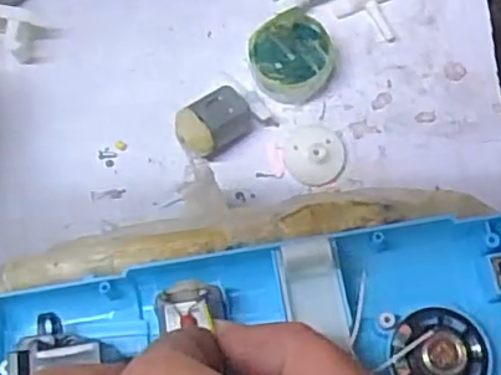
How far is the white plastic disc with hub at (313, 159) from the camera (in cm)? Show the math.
Opposite edges: (281, 156), (347, 156)
Actual size ≈ 2.6 cm
Size in pixels = 347 - 281 = 66 px
Focal length ≈ 700 px
Depth = focal length * actual size / size in pixels = 700 * 2.6 / 66 = 27.6 cm
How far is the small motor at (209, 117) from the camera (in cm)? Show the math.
Opposite edges: (180, 144), (248, 103)
Actual size ≈ 3.1 cm
Size in pixels = sqrt((248 - 180)^2 + (144 - 103)^2) = 79 px
Depth = focal length * actual size / size in pixels = 700 * 3.1 / 79 = 27.5 cm
